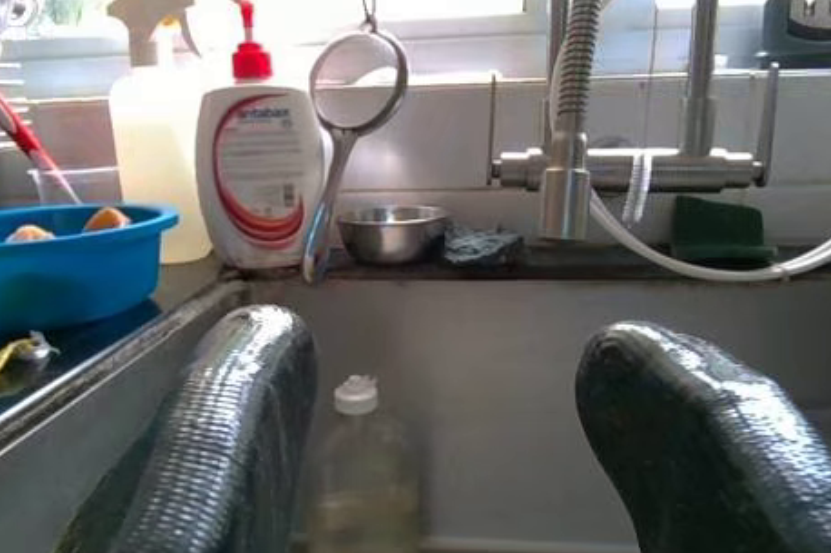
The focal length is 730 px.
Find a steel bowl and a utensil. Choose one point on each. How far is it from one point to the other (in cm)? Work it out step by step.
Steel bowl: pixel (398, 232), depth ~ 54.5 cm
Utensil: pixel (358, 82), depth ~ 56.8 cm
Offset across the image ~ 12.3 cm
Depth offset = 56.8 - 54.5 = 2.3 cm
Straight-line distance = sqrt(offset across the image**2 + depth offset**2) = sqrt(12.3**2 + 2.3**2) = 12.5 cm
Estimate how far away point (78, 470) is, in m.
0.341
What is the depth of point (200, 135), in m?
0.542
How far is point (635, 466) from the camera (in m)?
0.089
